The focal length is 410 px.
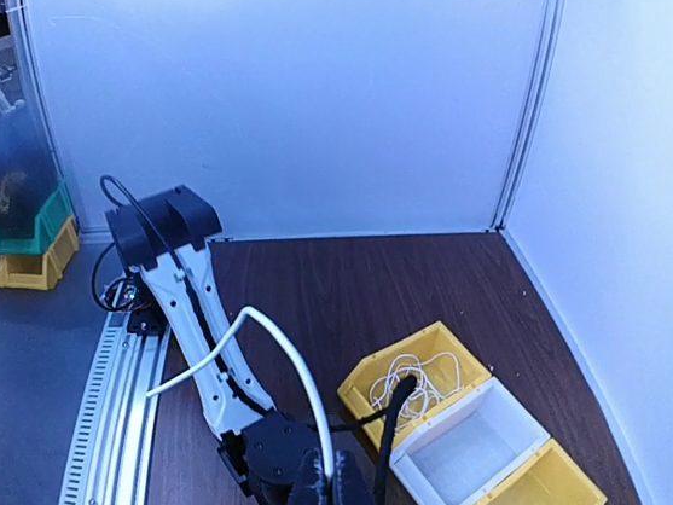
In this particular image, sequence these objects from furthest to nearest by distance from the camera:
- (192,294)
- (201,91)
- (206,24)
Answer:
(201,91) > (206,24) > (192,294)

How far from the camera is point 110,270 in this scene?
2.441ft

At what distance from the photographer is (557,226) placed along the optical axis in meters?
0.746

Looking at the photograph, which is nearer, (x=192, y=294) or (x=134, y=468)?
(x=192, y=294)

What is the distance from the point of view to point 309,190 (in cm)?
85.7

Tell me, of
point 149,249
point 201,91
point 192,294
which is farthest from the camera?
point 201,91

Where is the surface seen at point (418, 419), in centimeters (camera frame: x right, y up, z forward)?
(10.3, -20.7, 47.4)

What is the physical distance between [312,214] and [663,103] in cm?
71.4

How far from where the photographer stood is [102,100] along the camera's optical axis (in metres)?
0.657

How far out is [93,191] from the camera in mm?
773

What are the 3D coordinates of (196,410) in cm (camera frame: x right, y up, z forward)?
(-20.2, -22.9, 54.1)

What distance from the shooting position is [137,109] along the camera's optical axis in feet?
2.239

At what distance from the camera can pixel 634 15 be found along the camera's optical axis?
451 millimetres

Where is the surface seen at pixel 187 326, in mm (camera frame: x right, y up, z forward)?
(-124, -63, 326)

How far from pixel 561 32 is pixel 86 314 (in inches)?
41.62

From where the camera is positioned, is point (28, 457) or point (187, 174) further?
point (187, 174)

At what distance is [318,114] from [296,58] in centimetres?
11.8

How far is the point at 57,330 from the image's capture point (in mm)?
616

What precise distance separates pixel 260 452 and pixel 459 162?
29.61 inches

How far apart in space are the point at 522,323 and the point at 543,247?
19.6 centimetres

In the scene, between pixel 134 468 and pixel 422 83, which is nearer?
pixel 134 468

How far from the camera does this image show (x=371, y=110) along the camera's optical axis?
29.95 inches

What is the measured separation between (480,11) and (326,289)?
60.3 cm
